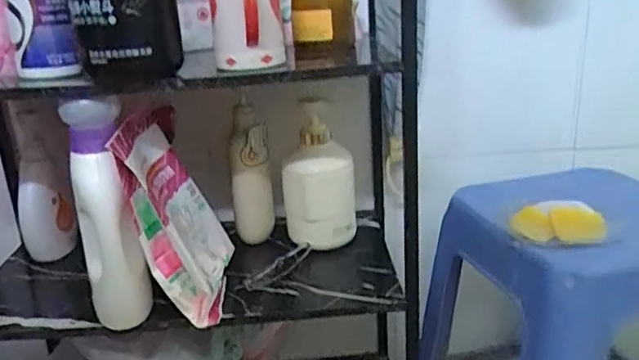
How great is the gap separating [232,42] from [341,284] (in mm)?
364

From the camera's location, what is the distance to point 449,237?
808 mm

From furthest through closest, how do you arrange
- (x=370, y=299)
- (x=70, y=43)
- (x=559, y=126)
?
1. (x=559, y=126)
2. (x=370, y=299)
3. (x=70, y=43)

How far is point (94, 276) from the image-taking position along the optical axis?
2.137 feet

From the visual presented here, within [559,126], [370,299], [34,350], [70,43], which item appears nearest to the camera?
[70,43]

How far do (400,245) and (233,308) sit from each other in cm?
42.0

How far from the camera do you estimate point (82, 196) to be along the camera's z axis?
0.628m

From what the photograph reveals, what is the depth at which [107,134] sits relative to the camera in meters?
0.604

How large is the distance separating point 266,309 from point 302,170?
0.202 meters

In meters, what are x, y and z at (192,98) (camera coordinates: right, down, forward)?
(-0.173, -0.111, 0.797)

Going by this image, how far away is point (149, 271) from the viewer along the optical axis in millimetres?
655

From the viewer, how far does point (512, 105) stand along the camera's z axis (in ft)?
2.383

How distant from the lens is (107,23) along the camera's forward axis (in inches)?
20.44

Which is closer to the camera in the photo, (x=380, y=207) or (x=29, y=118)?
(x=29, y=118)

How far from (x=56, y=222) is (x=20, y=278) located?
0.100 metres

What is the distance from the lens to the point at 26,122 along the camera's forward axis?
30.96 inches

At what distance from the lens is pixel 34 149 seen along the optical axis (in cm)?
79.2

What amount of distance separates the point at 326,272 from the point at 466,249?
0.193 metres

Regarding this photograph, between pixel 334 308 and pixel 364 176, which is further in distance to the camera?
pixel 364 176

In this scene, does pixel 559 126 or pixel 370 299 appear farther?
pixel 559 126

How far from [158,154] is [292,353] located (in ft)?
1.798

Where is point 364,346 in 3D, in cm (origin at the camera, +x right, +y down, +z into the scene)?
(8.1, 29.7, 104.7)

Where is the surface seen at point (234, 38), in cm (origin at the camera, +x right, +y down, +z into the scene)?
(-8.2, -13.7, 56.9)
